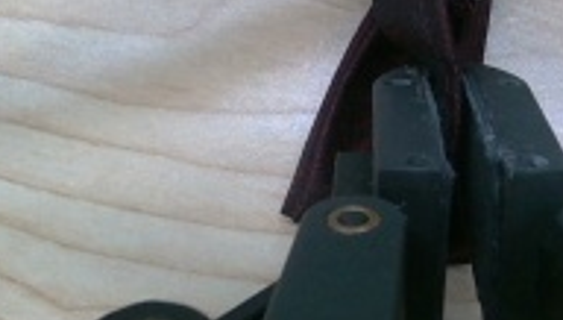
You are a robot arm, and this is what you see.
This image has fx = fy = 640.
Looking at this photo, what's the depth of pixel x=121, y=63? It's about 13.4 cm away.
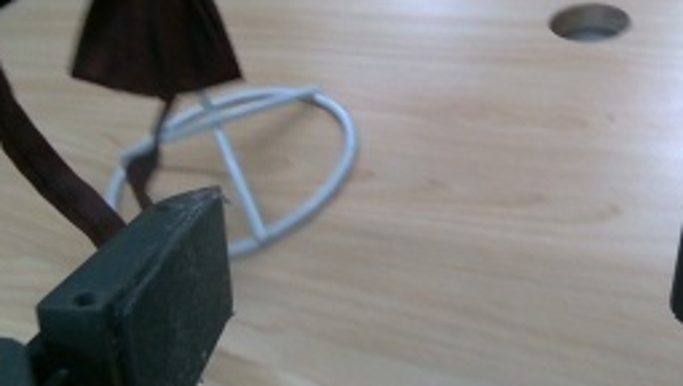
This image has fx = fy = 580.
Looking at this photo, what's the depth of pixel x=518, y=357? It's about 20.4 cm away.
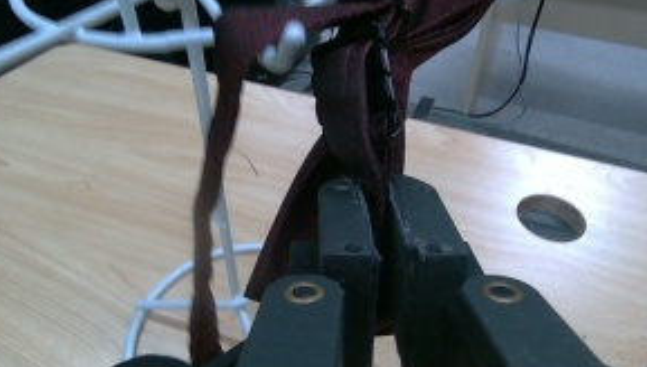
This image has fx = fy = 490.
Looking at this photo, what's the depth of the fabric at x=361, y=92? It's about 9.7 cm away.
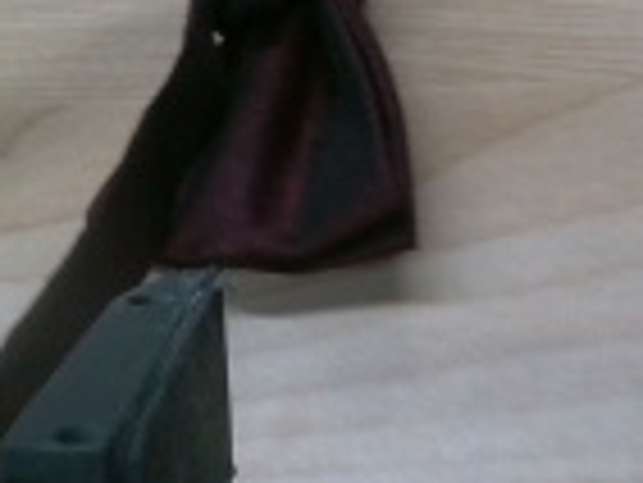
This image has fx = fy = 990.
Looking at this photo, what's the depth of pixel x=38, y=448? It's about 7.0 cm away.
